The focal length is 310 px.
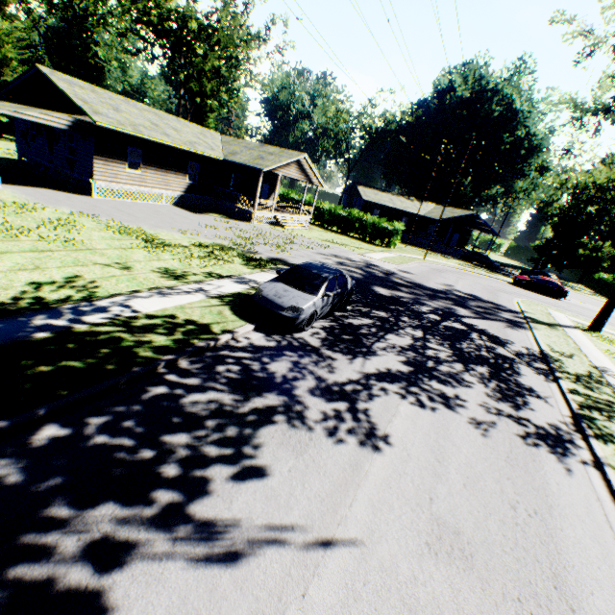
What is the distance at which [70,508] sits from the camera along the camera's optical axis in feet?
11.9

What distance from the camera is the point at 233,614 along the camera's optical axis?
10.3 feet

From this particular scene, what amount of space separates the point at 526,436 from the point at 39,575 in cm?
904

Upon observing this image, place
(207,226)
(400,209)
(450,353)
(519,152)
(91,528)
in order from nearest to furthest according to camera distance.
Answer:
(91,528) → (450,353) → (207,226) → (400,209) → (519,152)

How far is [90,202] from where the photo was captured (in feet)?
61.0

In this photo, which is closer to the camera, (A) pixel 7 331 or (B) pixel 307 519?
(B) pixel 307 519

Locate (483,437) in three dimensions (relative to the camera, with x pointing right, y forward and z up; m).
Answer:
(3.97, 6.92, -2.93)

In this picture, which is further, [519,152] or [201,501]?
[519,152]

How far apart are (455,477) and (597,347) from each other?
17.3m

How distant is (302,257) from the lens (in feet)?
63.8

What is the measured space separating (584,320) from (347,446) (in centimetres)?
2731

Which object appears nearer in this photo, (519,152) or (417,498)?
(417,498)

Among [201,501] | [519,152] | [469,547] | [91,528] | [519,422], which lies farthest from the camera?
[519,152]

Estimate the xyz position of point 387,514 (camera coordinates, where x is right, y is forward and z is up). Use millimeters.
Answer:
(1197, 4586, -3088)

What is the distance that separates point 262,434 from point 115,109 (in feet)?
81.3

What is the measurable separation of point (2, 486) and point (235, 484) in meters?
2.75

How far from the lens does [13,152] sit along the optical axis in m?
30.0

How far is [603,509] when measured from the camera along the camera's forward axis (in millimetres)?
5828

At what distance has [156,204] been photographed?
77.4ft

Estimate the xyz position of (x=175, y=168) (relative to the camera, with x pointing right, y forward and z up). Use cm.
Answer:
(-1025, 2384, 1077)

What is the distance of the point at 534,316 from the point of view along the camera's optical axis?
20156 millimetres

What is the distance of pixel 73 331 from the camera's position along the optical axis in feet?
21.5

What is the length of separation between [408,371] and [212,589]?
6995 mm
